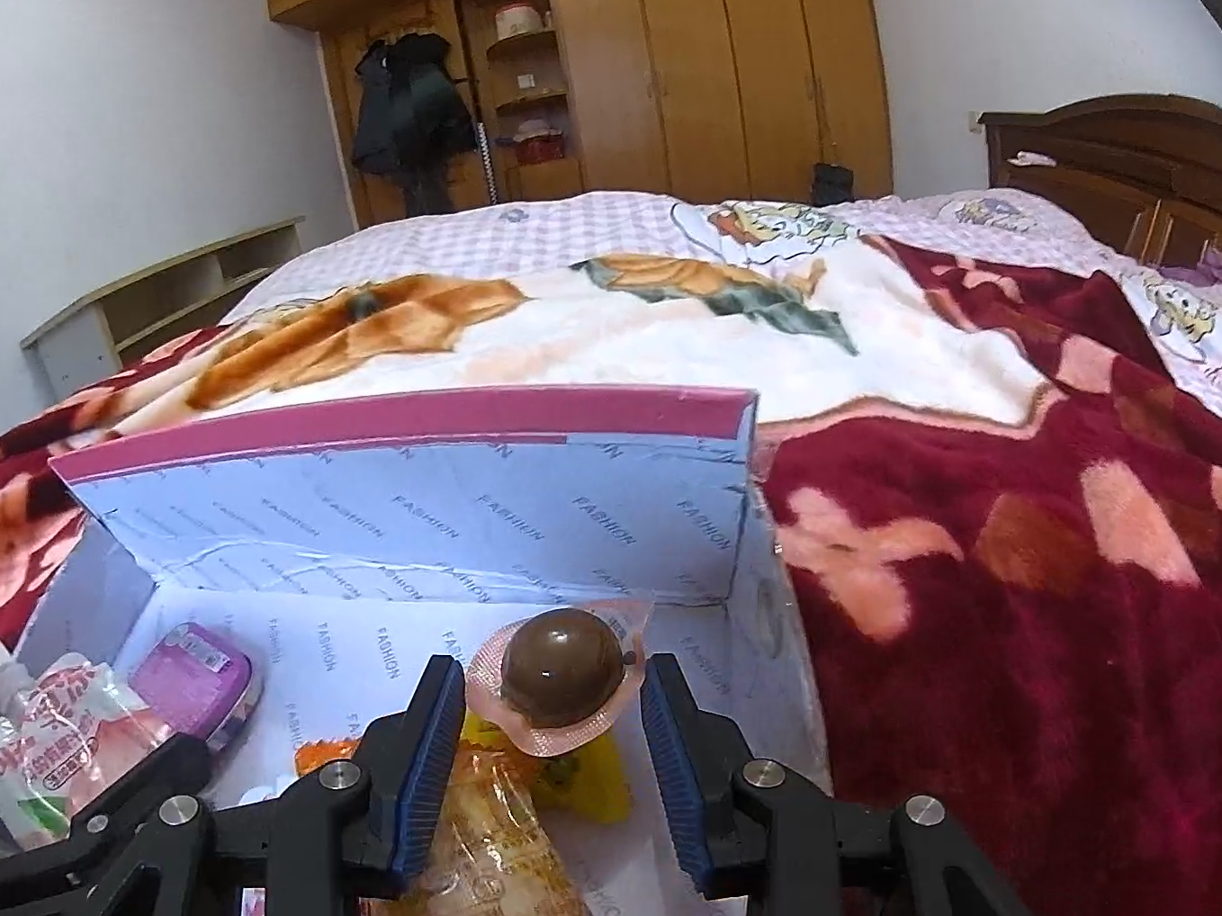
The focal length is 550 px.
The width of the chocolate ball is 3 cm.
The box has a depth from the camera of 18 cm.
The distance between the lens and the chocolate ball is 11 cm.
